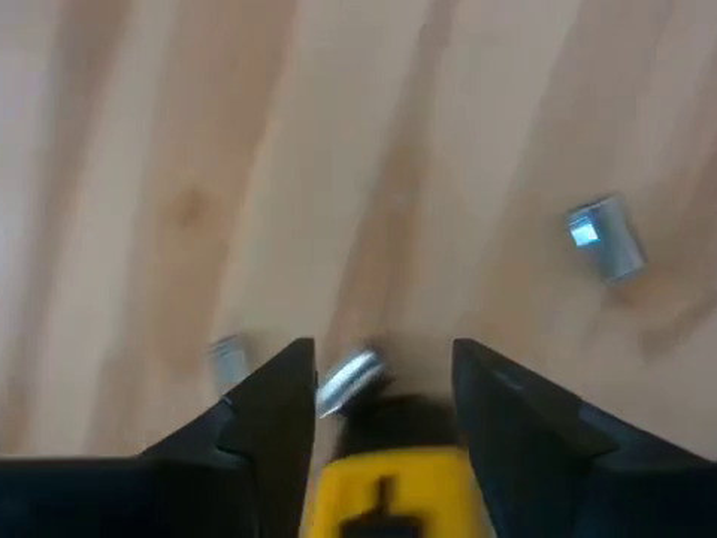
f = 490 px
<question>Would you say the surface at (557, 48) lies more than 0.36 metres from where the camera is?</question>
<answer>No.</answer>
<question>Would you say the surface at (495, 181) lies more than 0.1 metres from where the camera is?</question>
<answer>Yes.</answer>
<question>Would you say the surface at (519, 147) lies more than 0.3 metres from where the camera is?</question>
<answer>No.</answer>
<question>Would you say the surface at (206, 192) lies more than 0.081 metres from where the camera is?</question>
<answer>Yes.</answer>
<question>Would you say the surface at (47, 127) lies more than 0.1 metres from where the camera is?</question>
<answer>Yes.</answer>
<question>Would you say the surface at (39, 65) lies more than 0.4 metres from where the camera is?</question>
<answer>No.</answer>
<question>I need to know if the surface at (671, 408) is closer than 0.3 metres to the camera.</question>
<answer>Yes.</answer>
